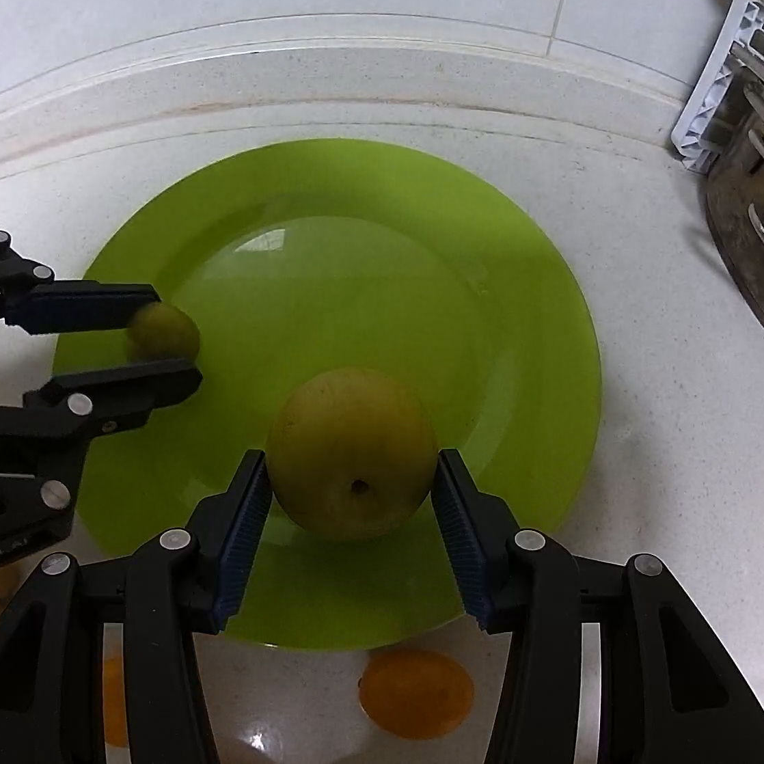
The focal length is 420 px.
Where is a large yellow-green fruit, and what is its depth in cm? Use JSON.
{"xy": [350, 447], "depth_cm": 9.9}
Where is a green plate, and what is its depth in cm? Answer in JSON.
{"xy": [309, 259], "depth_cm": 18.3}
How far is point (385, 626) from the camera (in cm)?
10.5
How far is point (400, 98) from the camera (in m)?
0.252
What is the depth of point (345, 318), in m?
0.170
